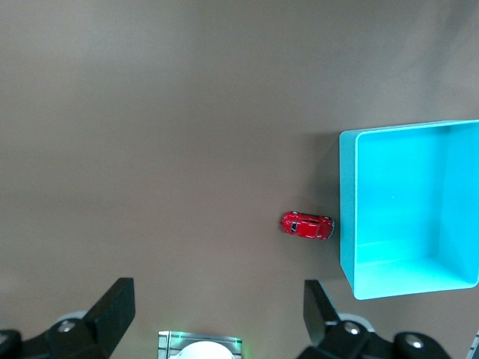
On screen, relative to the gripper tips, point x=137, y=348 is lower.
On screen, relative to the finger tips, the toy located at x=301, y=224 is higher.
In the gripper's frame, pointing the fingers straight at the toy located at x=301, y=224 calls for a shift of 13.1 centimetres to the right and 7.0 centimetres down.
